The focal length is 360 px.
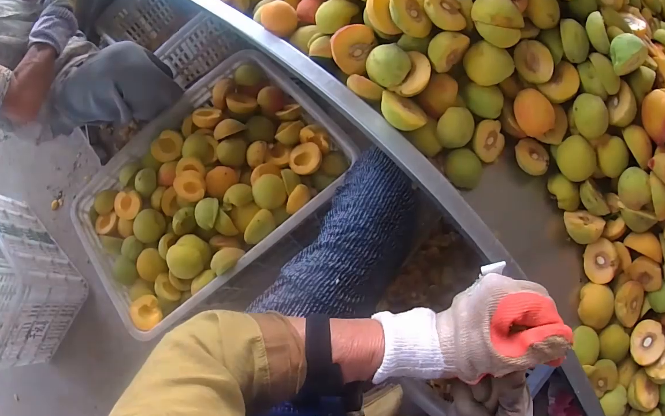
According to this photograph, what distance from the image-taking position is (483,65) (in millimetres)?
375

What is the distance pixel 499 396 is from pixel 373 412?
0.187 m

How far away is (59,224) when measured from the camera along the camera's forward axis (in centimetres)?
87.9

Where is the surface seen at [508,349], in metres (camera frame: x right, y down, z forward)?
(0.142, 0.100, 0.236)

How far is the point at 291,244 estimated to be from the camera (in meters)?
0.686

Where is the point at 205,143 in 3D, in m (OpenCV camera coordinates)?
(-0.236, -0.127, 0.639)

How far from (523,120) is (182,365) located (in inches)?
18.05

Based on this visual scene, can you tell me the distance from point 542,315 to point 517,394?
7.6cm

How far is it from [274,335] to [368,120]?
0.263 metres

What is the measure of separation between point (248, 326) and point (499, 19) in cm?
41.3

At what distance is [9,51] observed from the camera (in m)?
0.414

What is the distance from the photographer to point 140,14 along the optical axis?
2.834 feet

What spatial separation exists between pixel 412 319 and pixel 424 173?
0.543 ft

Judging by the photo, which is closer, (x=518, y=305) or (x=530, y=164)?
(x=518, y=305)

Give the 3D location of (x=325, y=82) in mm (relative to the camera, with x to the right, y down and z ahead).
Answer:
(-3, -155, 423)

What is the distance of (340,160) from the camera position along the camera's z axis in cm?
63.1

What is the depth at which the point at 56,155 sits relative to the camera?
0.940 metres

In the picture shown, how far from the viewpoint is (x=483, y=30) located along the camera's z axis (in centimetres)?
35.3

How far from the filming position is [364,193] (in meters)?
0.436
